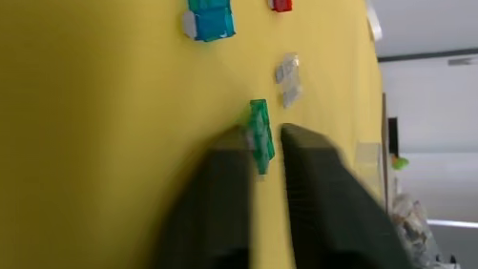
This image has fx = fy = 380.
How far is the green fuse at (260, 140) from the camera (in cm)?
11.7
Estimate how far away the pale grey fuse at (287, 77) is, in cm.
15.5
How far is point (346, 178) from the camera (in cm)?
7.5
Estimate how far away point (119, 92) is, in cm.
6.5
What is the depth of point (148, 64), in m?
0.073
